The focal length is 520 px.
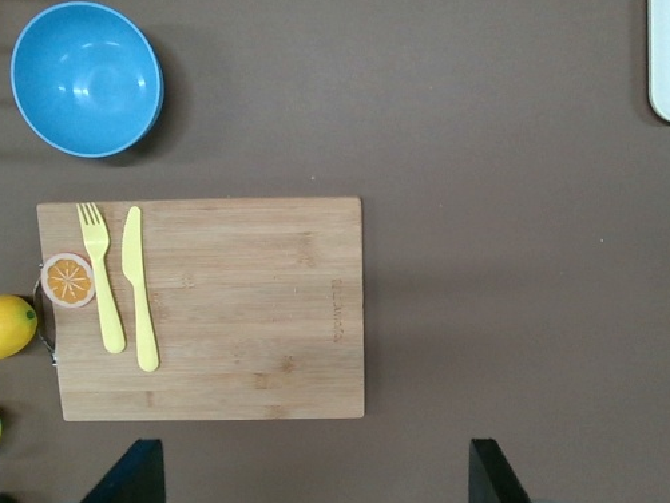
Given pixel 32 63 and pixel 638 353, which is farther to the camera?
pixel 638 353

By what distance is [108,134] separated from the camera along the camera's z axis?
0.505 meters

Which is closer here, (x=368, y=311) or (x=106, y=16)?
(x=106, y=16)

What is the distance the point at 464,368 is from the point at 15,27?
573 mm

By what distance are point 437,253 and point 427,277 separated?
0.091 ft

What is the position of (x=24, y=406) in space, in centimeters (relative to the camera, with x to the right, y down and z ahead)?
(-34.4, 17.2, 58.0)

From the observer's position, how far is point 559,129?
0.513 meters

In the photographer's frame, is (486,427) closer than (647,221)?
No

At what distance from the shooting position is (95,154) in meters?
0.481

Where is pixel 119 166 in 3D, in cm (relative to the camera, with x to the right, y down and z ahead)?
(-21.9, -8.6, 53.3)

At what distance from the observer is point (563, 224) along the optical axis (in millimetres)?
528

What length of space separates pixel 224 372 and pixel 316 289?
13.5cm

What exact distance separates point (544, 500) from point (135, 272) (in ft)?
1.697

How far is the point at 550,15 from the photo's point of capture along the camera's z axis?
0.496 metres

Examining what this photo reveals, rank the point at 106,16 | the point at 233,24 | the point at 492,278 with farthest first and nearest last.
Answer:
the point at 492,278 → the point at 233,24 → the point at 106,16

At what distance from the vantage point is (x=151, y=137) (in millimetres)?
528

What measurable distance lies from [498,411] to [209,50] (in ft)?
1.590

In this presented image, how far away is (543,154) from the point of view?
0.518 meters

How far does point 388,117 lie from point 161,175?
0.238 metres

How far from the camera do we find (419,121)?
516 millimetres

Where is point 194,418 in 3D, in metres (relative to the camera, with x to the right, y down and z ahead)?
(-0.152, 0.181, 0.564)

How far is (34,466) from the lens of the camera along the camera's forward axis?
0.593 metres

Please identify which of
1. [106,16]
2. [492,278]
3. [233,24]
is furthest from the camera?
[492,278]
